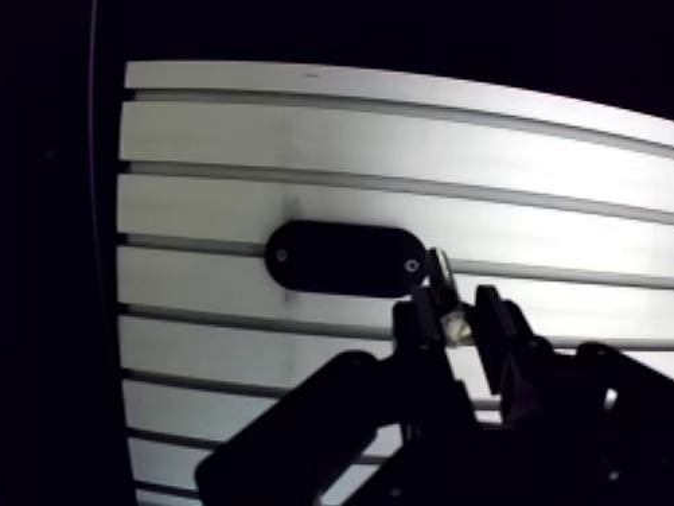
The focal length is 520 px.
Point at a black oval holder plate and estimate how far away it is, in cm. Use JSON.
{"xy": [339, 259], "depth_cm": 32.2}
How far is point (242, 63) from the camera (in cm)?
31.2
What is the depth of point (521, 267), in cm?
34.5
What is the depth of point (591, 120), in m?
0.324
